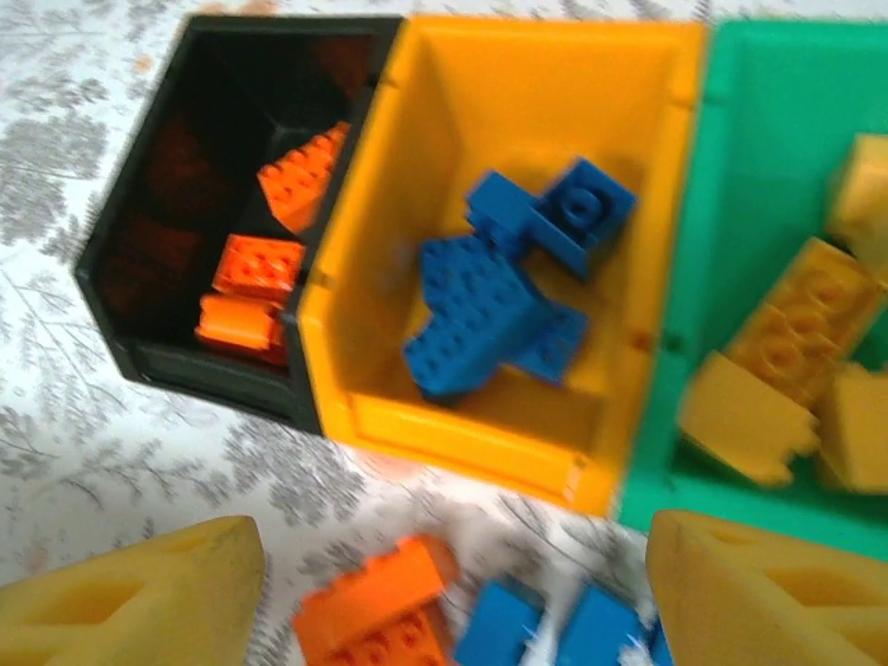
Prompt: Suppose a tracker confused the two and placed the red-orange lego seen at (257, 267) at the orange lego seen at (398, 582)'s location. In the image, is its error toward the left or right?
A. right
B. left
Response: A

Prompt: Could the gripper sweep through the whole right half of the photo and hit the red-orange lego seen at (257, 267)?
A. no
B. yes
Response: A

